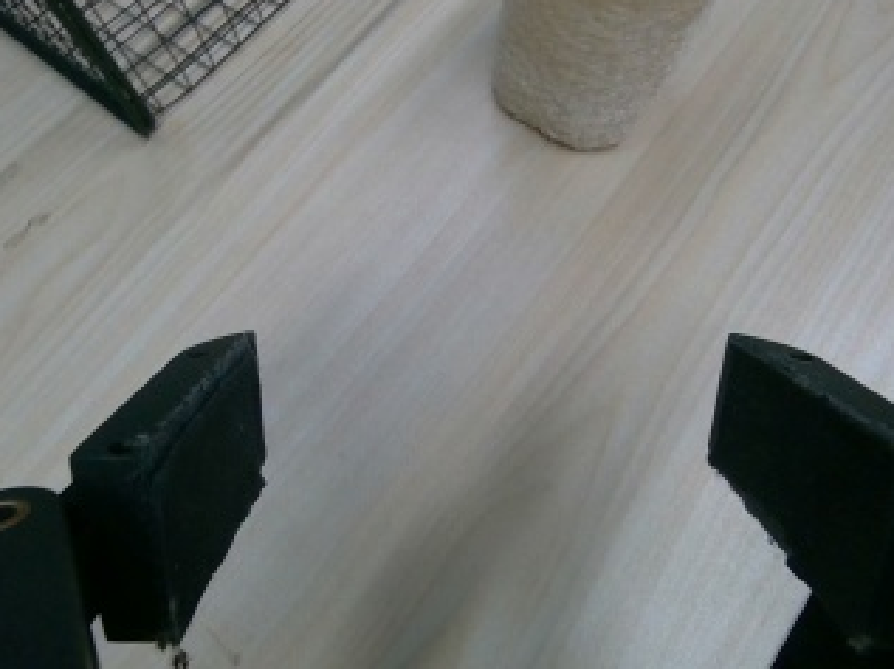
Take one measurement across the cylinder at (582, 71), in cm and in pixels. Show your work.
Actual span ≈ 5.5 cm
Opposite edges: (494, 71), (669, 71)
Span in the image = 669 − 494 = 175 px
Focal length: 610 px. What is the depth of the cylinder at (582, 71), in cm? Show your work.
Depth = focal length × actual span ÷ span in the image = 610 × 5.5 ÷ 175 = 19.2 cm
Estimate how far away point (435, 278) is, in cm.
19.7
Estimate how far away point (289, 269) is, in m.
0.202
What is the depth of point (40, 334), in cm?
20.2
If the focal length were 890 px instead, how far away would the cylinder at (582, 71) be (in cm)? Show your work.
Depth = focal length × actual span ÷ span in the image = 890 × 5.5 ÷ 175 = 28.0 cm
